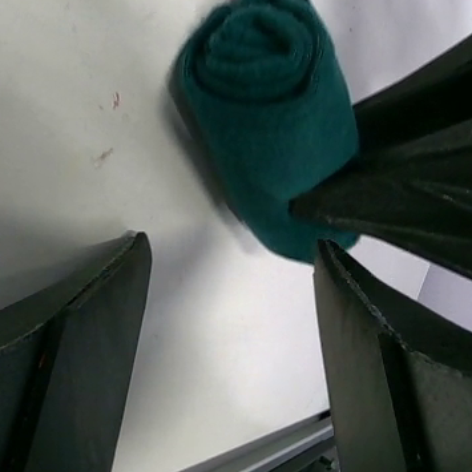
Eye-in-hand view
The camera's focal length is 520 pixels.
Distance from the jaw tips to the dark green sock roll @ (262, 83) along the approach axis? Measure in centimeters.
About 1.8 centimeters

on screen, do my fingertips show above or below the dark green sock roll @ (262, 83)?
Below

